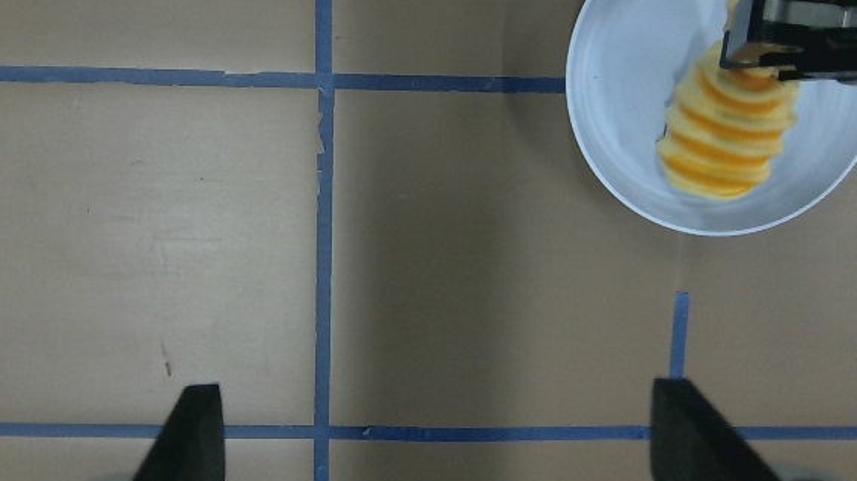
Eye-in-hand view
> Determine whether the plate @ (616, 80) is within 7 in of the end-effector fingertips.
nope
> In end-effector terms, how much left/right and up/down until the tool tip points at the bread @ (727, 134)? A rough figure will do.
right 8 in / up 1 in
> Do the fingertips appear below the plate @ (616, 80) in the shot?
yep
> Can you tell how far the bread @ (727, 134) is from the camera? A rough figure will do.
16 in
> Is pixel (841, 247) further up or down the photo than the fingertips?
up
